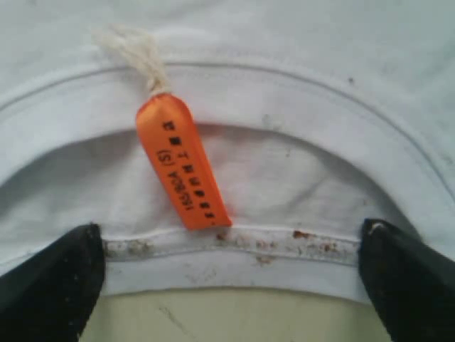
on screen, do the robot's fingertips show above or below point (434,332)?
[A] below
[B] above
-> [B] above
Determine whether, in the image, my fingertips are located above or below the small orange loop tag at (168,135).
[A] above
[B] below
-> [B] below
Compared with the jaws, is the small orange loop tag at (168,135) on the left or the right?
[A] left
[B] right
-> [A] left
